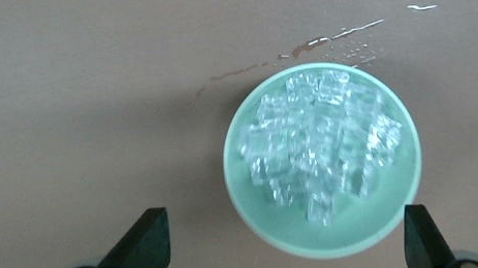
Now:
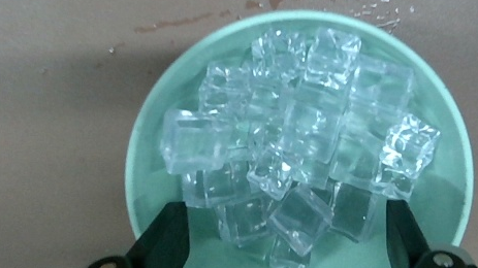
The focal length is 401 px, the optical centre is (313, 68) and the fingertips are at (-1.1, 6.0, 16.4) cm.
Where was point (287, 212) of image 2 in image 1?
[315, 181]
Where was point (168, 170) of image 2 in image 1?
[245, 160]
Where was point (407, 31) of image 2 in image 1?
[380, 63]
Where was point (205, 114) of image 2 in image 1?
[263, 126]
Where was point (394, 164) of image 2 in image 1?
[377, 146]
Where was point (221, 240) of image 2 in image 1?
[277, 203]
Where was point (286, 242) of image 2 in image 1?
[317, 201]
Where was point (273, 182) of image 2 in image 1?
[305, 165]
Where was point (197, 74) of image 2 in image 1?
[256, 103]
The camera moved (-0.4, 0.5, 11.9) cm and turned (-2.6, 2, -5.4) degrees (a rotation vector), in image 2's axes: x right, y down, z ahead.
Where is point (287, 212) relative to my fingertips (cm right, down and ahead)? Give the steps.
Match in image 1: (315, 181)
Lens distortion: small
Corrected for the turn = (315, 181) rotated by (2.6, -2, 5.4) degrees = (291, 161)
Shift in y = 161 - 212 = -51 px
Pixels from centre = 161 - 68 = 93 px
Depth = (focal length * move down - pixels from centre * move ahead) / shift = (401 * 0.5 - 93 * 11.9) / (-51) = (200.5 - 1106.7) / (-51) = -906.2 / (-51) = 17.8 cm
Right of the camera = (x - centre x) * depth / focal length = (287 - 313) * 17.8 / 401 = -1.2 cm
Down from the camera = (y - centre y) * depth / focal length = (212 - 68) * 17.8 / 401 = 6.4 cm
From the fingertips = (right, down, depth) - fingertips = (-1.2, 6.4, 17.8) - (-1.1, 6.0, 16.4) = (-0.1, 0.4, 1.4) cm
Would closing now pinch that exact spot? maybe
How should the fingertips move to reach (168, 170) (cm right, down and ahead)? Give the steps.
Match in image 1: (245, 160)
Lens distortion: small
Corrected for the turn = (245, 160) rotated by (2.6, -2, 5.4) degrees = (224, 134)
Shift in x = 224 - 168 = 56 px
Pixels from centre = 224 - 313 = -89 px
Depth = (focal length * move right - pixels from centre * move ahead) / shift = (401 * (-0.4) - (-89) * 11.9) / 56 = (-160.4 - (-1059.1)) / 56 = 898.7 / 56 = 16.0 cm
Right of the camera = (x - centre x) * depth / focal length = (168 - 313) * 16.0 / 401 = -5.8 cm
Down from the camera = (y - centre y) * depth / focal length = (170 - 68) * 16.0 / 401 = 4.1 cm
From the fingertips = (right, down, depth) - fingertips = (-5.8, 4.1, 16.0) - (-1.1, 6.0, 16.4) = (-4.7, -1.9, -0.4) cm
Would closing now pinch that exact spot? no
